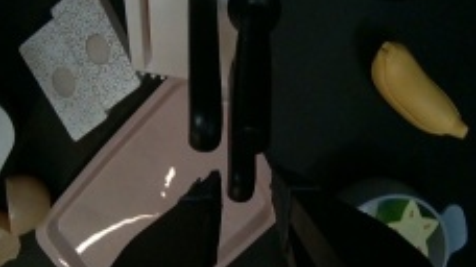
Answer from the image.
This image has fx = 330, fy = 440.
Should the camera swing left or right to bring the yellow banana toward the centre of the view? Right
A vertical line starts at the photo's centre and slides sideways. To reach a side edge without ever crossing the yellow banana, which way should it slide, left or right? Left
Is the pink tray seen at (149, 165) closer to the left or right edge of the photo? Left
